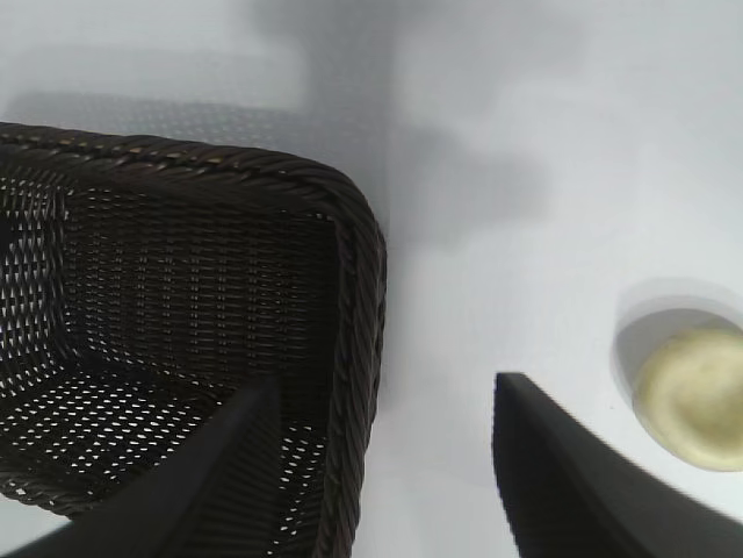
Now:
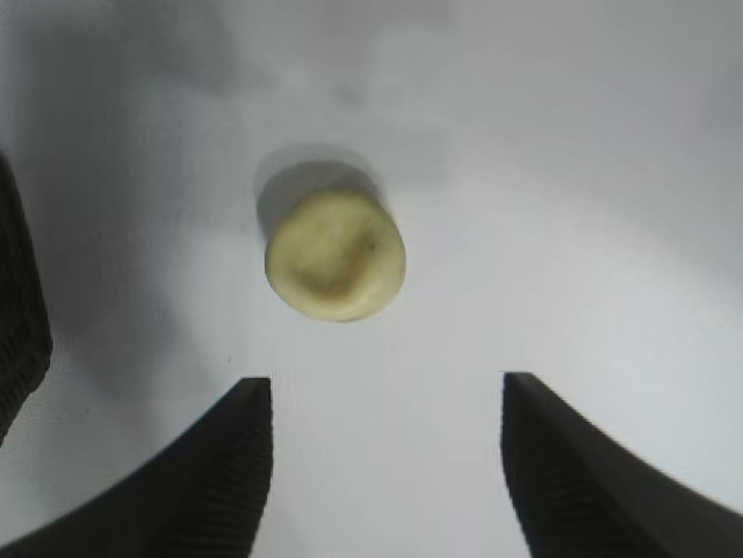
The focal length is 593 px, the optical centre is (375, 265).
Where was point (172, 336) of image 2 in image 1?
hidden
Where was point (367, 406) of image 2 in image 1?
out of view
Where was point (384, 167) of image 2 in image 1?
out of view
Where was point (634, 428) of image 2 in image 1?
out of view
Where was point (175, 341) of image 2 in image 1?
hidden
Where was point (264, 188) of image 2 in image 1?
[630, 313]
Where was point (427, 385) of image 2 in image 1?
out of view
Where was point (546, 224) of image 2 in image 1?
out of view
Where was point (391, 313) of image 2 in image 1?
out of view
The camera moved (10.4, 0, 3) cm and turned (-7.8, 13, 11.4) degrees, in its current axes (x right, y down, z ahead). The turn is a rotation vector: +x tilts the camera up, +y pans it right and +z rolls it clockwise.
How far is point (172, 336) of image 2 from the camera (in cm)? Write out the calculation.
In image 1: hidden, so can't triangulate
Depth by eye: about 29.7 cm
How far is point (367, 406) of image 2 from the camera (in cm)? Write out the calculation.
In image 1: out of view, so can't triangulate
Depth by eye: about 29.7 cm
